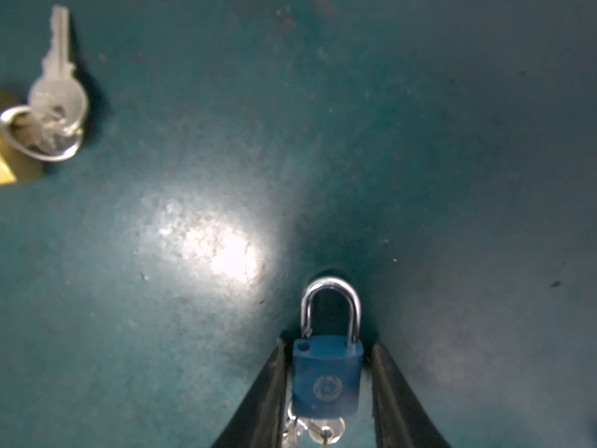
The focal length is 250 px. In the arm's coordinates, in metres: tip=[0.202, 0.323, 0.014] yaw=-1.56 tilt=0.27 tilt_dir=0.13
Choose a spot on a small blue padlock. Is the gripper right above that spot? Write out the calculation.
Small blue padlock: at (327, 378)
Going straight down, the gripper lands at: (327, 359)
Gap right in the image ≈ 0.000 m
Gap up in the image ≈ 0.001 m
Image right, in the arm's axes = (cos(yaw), sin(yaw)) = (cos(-1.56), sin(-1.56)) = (0.011, -1.000)
Image up, in the arm's axes = (-sin(yaw), cos(yaw)) = (1.000, 0.011)
Move = gap right × image right + gap up × image up = 0.000 × (0.011, -1.000) + 0.001 × (1.000, 0.011) = (0.001, 0.000) m
Goal = tip + move = (0.202, 0.323) + (0.001, 0.000) = (0.203, 0.323) m
Distance to move = √(0.001² + 0.000²) = 0.001 m
Lined up (within 0.02 m)? 0.001 < 0.02, so yes
